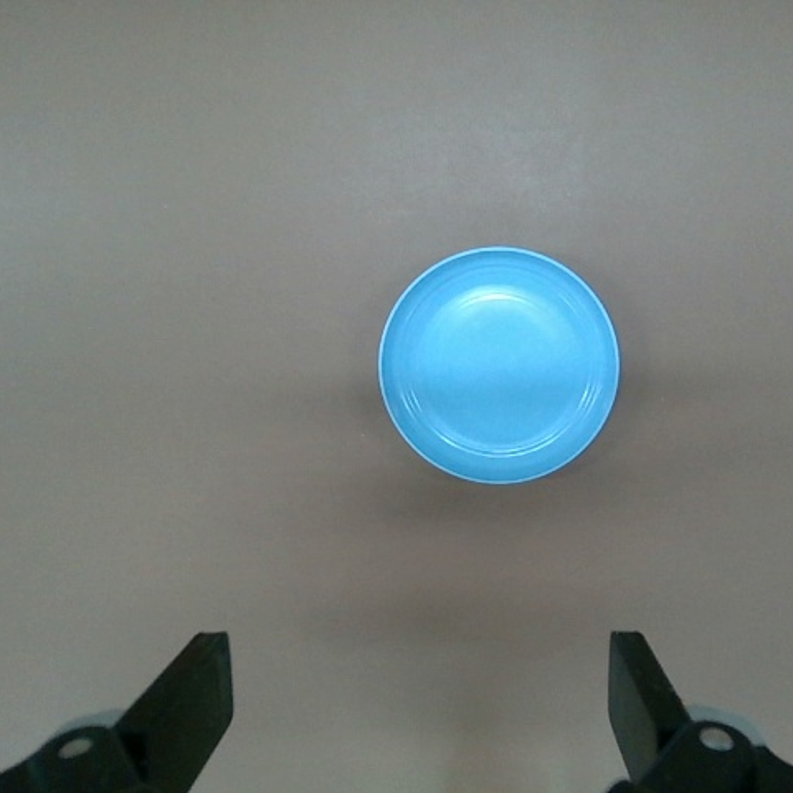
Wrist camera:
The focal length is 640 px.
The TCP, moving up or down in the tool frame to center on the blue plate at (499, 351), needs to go 0.07 m up.
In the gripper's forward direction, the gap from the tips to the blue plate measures 0.39 m.
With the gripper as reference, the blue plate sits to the right.
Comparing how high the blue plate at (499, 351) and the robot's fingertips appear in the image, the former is higher.
